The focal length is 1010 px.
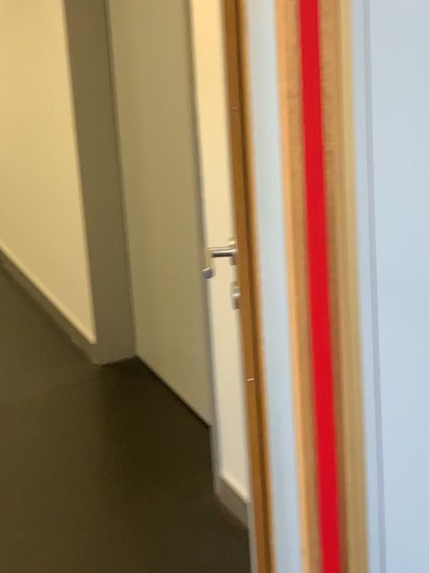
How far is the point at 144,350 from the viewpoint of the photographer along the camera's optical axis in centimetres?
378

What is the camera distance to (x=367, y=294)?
88 centimetres

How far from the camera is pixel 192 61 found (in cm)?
259

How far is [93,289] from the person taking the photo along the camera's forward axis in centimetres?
384

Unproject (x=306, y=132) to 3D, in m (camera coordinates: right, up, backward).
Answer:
(0.08, 0.14, -0.91)

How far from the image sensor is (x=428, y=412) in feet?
2.71

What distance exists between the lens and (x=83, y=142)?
3611 millimetres

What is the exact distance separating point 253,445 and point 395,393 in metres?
0.90

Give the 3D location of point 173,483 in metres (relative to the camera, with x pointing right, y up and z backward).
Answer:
(-0.12, -0.57, -3.06)

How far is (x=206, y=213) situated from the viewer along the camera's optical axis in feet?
8.72

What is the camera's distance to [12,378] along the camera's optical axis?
3.78 meters

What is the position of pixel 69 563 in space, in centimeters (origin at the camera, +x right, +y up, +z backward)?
(-38, -71, -270)

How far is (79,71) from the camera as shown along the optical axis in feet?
11.5
